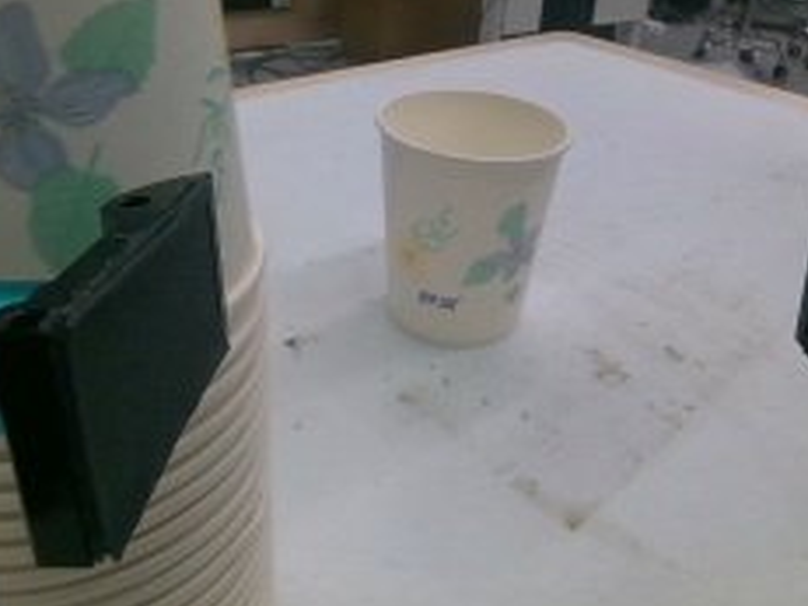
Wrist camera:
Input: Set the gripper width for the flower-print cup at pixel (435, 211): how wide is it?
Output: about 0.056 m
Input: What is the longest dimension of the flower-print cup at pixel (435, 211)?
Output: about 0.099 m
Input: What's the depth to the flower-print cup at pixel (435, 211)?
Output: about 0.255 m
